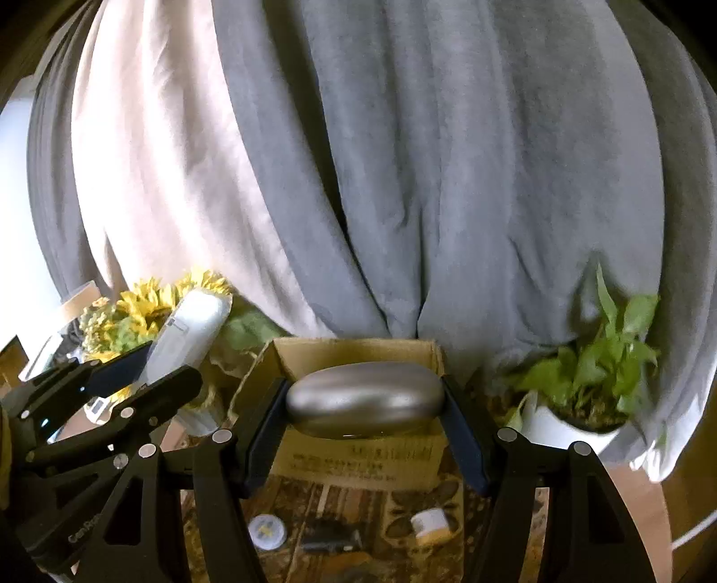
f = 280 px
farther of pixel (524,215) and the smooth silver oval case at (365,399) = pixel (524,215)
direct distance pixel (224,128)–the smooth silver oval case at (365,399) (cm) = 43.5
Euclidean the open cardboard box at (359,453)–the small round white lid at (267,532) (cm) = 17.3
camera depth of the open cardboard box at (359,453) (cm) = 24.6
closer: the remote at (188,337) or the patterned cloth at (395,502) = remote
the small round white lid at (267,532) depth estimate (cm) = 24.0
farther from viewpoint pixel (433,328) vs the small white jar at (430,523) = pixel (433,328)
